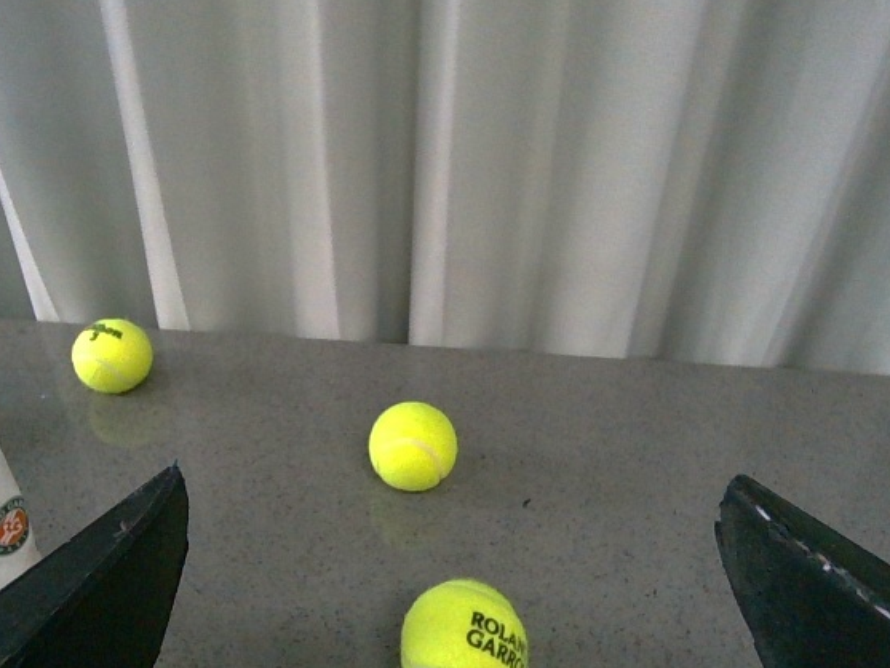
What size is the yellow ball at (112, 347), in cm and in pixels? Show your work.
Real size ≈ 6.7 cm
Edge pixels: (112, 318), (112, 392)
Apparent size = 392 - 318 = 74 px
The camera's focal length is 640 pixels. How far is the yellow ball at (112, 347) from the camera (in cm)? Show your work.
Distance = focal length × real size / apparent size = 640 × 6.7 / 74 = 57.9 cm
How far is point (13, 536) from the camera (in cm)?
29.3
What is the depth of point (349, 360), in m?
0.662
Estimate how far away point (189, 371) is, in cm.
63.8
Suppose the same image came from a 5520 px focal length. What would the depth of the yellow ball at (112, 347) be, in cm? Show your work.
Distance = focal length × real size / apparent size = 5520 × 6.7 / 74 = 499.8 cm
